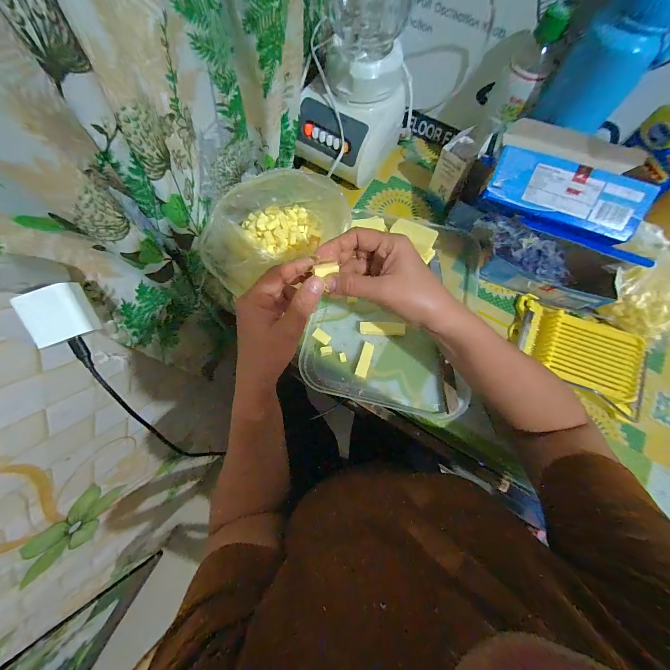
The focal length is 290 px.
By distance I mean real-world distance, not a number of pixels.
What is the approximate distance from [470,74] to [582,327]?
0.416 metres

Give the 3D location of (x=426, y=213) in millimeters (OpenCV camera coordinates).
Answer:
(162, -215, 510)

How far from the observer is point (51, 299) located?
223 millimetres

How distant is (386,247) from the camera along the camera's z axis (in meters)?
0.258

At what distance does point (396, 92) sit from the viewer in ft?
1.472

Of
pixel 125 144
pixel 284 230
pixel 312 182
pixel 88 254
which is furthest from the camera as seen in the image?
pixel 284 230

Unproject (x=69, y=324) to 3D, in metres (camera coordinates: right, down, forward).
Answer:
(-0.214, -0.008, 0.231)

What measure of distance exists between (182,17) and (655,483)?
0.735 metres

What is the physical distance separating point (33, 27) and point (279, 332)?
8.61 inches

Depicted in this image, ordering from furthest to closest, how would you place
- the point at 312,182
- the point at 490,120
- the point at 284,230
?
1. the point at 490,120
2. the point at 284,230
3. the point at 312,182

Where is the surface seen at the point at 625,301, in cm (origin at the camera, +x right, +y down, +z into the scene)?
(42.1, -4.9, 41.5)

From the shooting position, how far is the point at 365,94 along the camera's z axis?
1.376ft

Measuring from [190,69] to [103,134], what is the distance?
0.118 metres

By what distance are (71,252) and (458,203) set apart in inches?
19.92

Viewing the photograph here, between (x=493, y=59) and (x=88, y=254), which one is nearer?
(x=88, y=254)

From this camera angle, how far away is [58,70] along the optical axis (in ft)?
0.535

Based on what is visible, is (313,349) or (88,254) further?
(313,349)

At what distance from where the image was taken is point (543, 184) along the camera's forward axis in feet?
1.139

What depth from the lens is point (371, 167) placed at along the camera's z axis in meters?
0.496

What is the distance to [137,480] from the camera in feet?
1.905

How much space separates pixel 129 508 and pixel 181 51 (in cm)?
77.9

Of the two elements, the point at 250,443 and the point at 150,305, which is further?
the point at 150,305

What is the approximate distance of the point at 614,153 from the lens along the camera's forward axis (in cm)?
36.7
